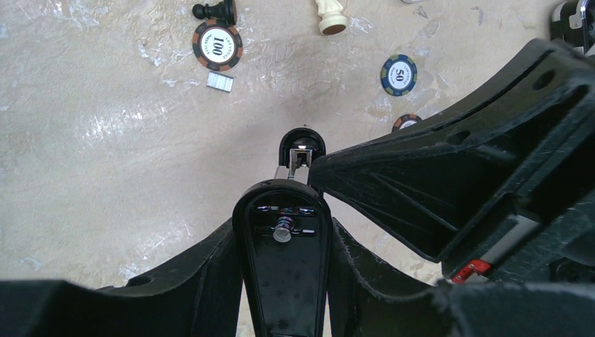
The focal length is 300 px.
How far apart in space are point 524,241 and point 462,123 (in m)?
0.05

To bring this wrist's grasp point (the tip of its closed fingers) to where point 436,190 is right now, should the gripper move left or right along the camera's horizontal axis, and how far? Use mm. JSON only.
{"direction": "right", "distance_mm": 70}

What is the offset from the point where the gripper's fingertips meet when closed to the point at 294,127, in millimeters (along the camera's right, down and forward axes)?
(1, -65, 132)

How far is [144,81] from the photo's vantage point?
237 millimetres

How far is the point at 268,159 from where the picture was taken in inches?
11.03

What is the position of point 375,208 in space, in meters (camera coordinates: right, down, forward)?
(0.039, 0.019, 0.158)

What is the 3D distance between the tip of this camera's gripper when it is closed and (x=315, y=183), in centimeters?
3.1

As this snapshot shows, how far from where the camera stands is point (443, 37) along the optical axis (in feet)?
1.00

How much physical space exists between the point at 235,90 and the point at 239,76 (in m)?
0.01

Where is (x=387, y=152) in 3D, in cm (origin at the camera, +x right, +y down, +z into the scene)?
(4.0, -0.9, 14.2)

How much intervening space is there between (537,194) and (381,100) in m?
0.20

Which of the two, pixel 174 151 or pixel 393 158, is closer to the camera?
pixel 393 158

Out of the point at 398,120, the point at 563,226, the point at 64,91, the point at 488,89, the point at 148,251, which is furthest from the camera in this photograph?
the point at 398,120

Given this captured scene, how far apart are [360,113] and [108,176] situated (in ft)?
0.76

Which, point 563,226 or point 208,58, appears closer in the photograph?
point 563,226

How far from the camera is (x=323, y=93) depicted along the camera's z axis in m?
0.28

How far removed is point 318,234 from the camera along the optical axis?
4.40 inches

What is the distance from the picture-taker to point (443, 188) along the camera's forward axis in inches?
5.41

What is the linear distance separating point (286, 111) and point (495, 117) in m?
0.19

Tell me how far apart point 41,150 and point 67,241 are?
0.08 meters

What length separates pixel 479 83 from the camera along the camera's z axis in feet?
1.08

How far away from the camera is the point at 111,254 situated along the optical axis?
259mm

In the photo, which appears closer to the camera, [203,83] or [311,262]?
[311,262]

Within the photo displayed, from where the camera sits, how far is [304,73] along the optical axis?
0.892ft

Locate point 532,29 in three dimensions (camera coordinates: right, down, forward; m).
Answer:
(0.257, -0.158, 0.333)

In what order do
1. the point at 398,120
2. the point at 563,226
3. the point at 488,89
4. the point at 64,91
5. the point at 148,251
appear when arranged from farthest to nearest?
the point at 398,120
the point at 148,251
the point at 64,91
the point at 488,89
the point at 563,226

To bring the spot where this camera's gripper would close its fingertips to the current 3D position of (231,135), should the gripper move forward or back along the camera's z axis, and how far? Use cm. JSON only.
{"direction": "forward", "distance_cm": 11.7}
